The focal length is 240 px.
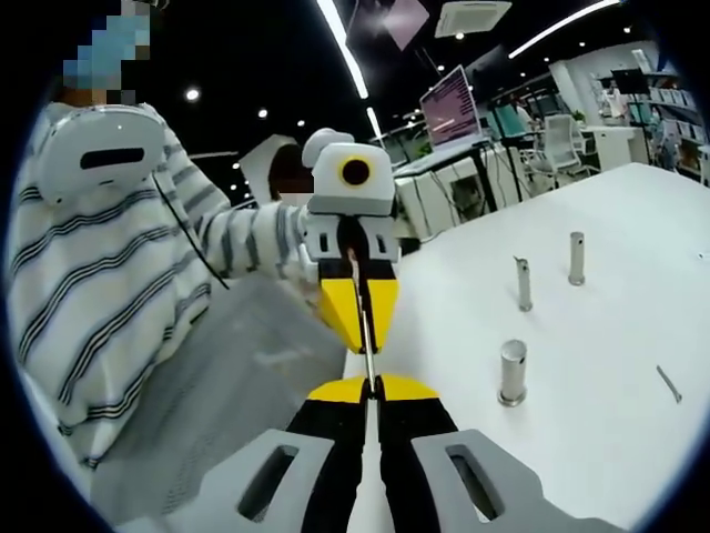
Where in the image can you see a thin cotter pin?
(368, 356)

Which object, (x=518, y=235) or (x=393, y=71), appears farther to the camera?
(x=393, y=71)

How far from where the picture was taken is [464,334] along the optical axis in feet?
0.816

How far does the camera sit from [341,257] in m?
0.165

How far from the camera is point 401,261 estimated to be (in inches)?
19.96

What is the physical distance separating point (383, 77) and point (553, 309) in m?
5.107

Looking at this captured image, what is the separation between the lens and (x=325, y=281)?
0.469ft

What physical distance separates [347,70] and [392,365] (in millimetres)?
4679

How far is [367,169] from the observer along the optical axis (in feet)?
0.582

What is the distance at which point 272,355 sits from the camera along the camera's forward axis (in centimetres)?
24.7

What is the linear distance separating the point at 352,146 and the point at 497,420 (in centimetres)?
25.5

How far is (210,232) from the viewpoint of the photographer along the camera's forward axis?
292 mm

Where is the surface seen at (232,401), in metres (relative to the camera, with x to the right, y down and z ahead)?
(-0.134, 0.129, 0.181)

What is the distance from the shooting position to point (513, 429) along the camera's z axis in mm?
127

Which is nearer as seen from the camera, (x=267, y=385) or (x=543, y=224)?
(x=267, y=385)

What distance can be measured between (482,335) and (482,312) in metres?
0.040

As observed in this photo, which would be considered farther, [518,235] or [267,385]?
[518,235]

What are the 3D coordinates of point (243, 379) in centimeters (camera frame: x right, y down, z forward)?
(-12.9, 11.3, 20.5)
